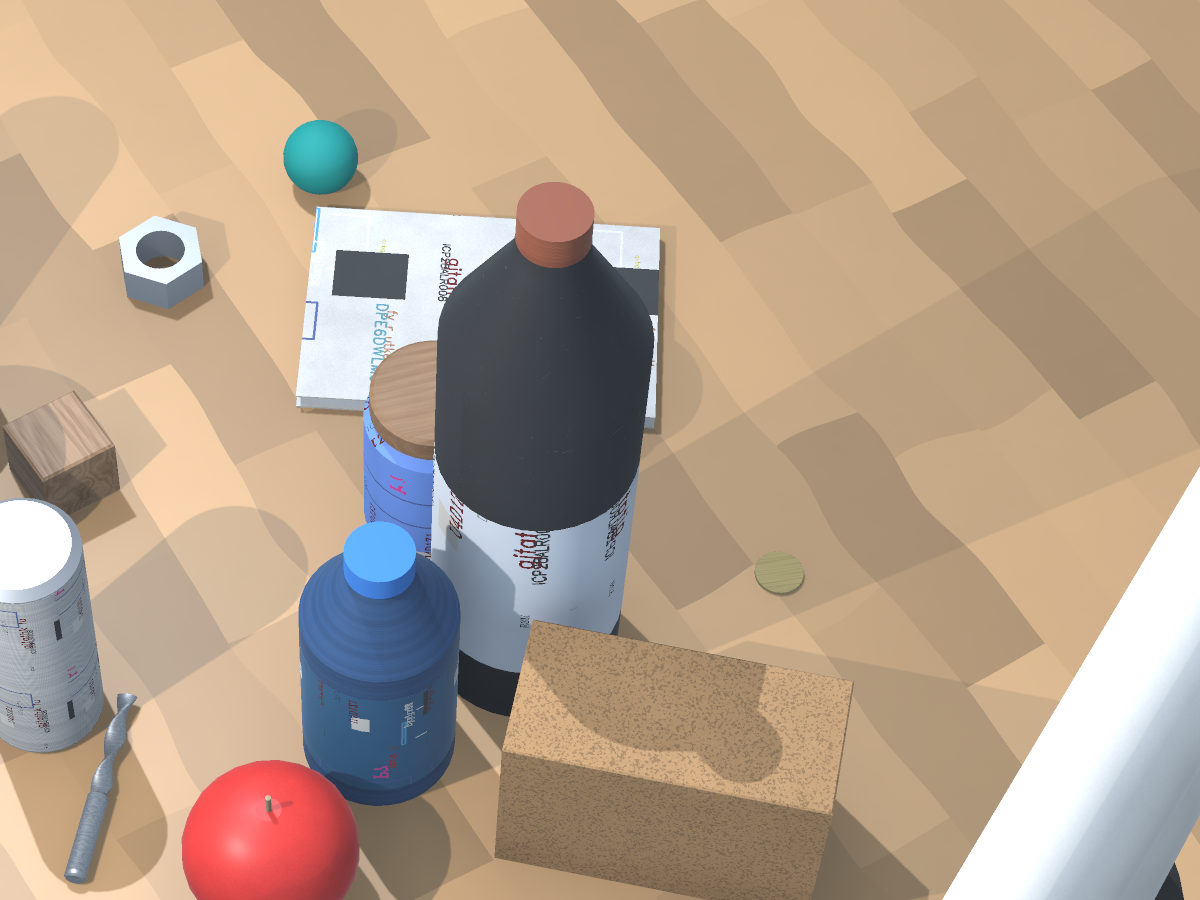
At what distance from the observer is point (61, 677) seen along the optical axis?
131.9cm

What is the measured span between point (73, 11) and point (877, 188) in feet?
1.444

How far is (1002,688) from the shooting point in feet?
4.655

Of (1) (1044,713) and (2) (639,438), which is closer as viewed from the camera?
(2) (639,438)

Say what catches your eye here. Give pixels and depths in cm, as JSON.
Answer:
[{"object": "box", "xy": [669, 767], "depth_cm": 127.2}, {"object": "cube", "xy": [62, 454], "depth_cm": 141.6}]

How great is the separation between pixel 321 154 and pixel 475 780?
35.0 cm

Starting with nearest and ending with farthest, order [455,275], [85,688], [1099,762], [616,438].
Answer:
[1099,762] → [616,438] → [85,688] → [455,275]

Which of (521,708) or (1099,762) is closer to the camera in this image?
(1099,762)

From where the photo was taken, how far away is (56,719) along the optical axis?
1343mm

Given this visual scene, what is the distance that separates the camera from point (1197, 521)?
2.736 feet

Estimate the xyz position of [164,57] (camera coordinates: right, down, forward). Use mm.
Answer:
(-231, -208, 1612)

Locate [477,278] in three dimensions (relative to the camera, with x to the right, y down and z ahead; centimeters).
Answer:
(-4.9, -6.8, 121.0)

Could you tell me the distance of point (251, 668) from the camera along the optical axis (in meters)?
1.400

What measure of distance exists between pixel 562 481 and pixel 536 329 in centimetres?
8.1

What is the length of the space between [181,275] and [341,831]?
1.122 feet

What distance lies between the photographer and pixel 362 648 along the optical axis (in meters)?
1.270

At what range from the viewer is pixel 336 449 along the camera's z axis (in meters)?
1.474

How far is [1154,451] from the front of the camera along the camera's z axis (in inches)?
59.18
